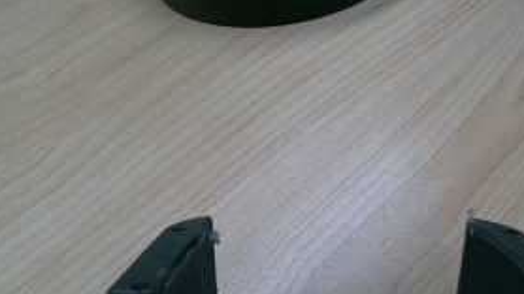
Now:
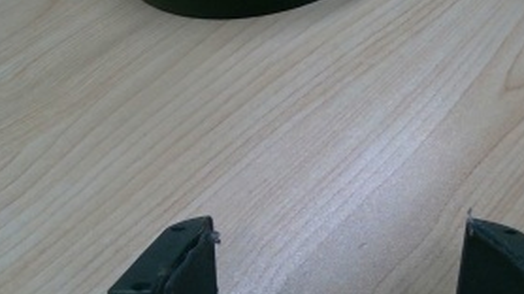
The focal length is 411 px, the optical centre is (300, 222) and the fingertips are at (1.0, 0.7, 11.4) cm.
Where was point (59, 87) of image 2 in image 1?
[91, 88]
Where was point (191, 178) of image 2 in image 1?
[220, 175]
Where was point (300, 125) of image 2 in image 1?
[324, 128]
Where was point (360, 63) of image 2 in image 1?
[381, 71]
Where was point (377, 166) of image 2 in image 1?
[399, 168]
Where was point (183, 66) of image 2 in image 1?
[211, 71]
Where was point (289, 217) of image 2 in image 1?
[314, 215]
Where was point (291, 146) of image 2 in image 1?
[316, 147]
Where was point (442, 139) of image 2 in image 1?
[460, 145]
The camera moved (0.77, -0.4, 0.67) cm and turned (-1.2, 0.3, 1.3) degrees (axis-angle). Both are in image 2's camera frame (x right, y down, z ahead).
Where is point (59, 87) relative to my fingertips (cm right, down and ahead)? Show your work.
In image 1: (91, 88)
Lens distortion: small
Without the rotation = (91, 88) rotated by (1.2, -0.3, -1.3) degrees = (84, 83)
Shift in x = 84 - 59 = 25 px
Pixels from centre = 84 - 300 = -216 px
Depth = (focal length * move right - pixels from centre * move ahead) / shift = (411 * 0.77 - (-216) * 0.67) / 25 = (316.47 - (-144.72)) / 25 = 461.19 / 25 = 18.4 cm
Right of the camera = (x - centre x) * depth / focal length = (59 - 300) * 18.4 / 411 = -10.8 cm
Down from the camera = (y - centre y) * depth / focal length = (87 - 222) * 18.4 / 411 = -6.0 cm
Offset = (right, down, depth) - fingertips = (-10.8, -6.0, 18.4) - (1.0, 0.7, 11.4) = (-11.8, -6.7, 7.0) cm
Is that point where the fingertips would close? no
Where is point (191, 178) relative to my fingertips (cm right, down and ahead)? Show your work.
In image 1: (220, 175)
Lens distortion: small
Without the rotation = (220, 175) rotated by (1.2, -0.3, -1.3) degrees = (216, 168)
Shift in x = 216 - 191 = 25 px
Pixels from centre = 216 - 300 = -84 px
Depth = (focal length * move right - pixels from centre * move ahead) / shift = (411 * 0.77 - (-84) * 0.67) / 25 = (316.47 - (-56.28)) / 25 = 372.75 / 25 = 14.9 cm
Right of the camera = (x - centre x) * depth / focal length = (191 - 300) * 14.9 / 411 = -4.0 cm
Down from the camera = (y - centre y) * depth / focal length = (178 - 222) * 14.9 / 411 = -1.6 cm
Offset = (right, down, depth) - fingertips = (-4.0, -1.6, 14.9) - (1.0, 0.7, 11.4) = (-5.0, -2.3, 3.5) cm
Is that point where the fingertips would close? no
